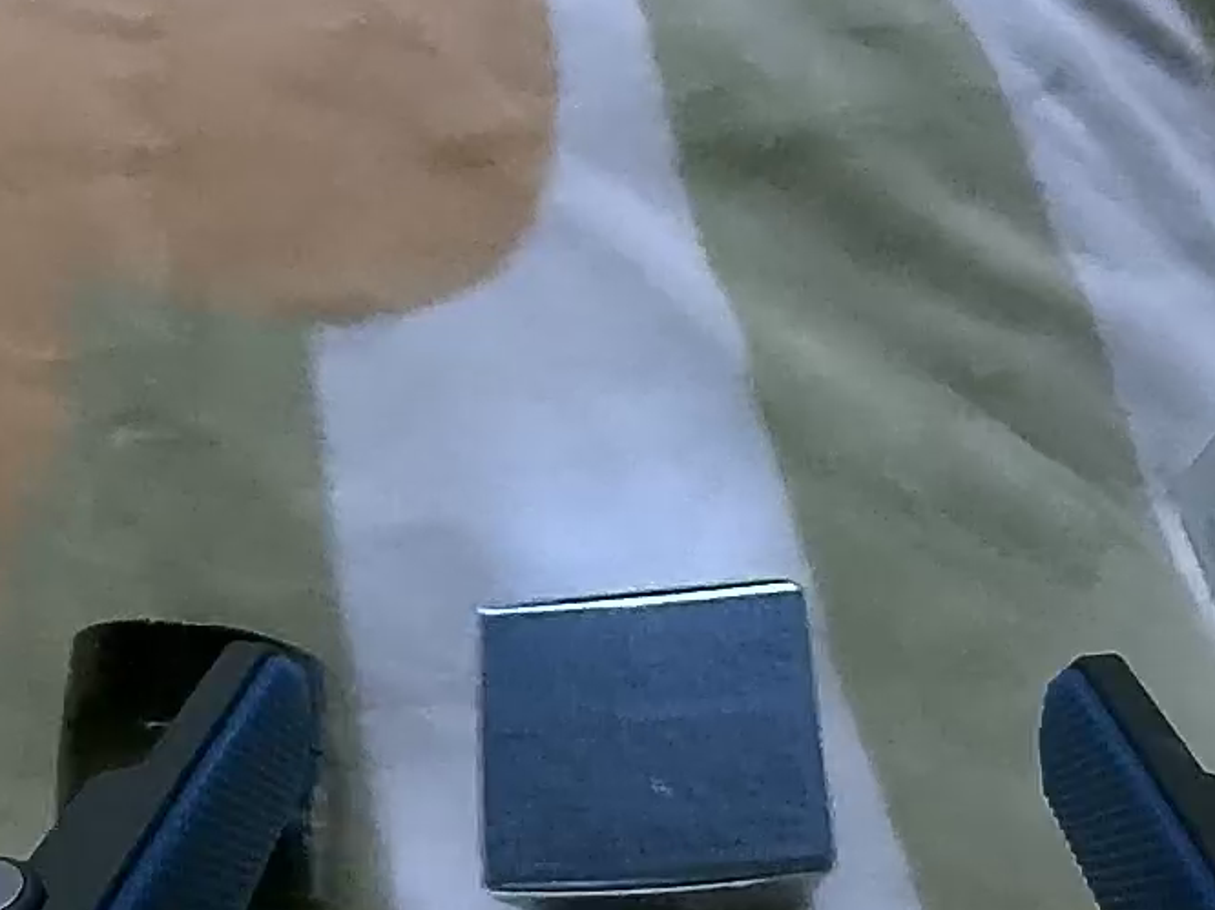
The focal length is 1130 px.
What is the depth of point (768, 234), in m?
0.205
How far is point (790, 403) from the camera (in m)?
0.189
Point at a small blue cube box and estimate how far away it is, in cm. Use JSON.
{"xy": [655, 743], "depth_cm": 12.3}
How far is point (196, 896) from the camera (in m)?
0.078
